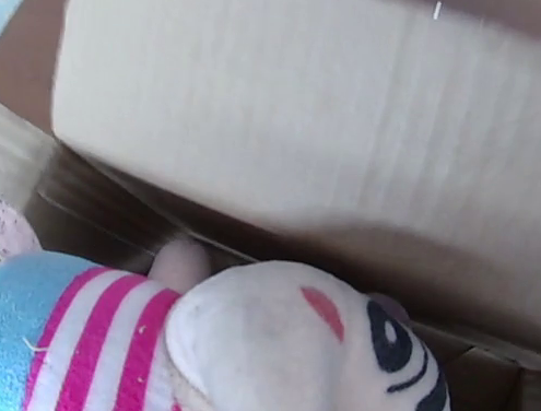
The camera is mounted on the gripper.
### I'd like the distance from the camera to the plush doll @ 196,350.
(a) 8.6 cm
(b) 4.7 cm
a

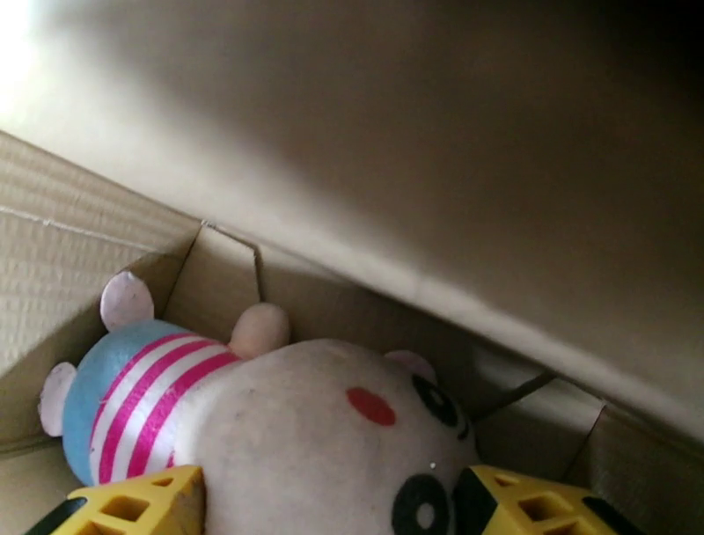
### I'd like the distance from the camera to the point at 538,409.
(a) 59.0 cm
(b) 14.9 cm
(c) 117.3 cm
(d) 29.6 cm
b

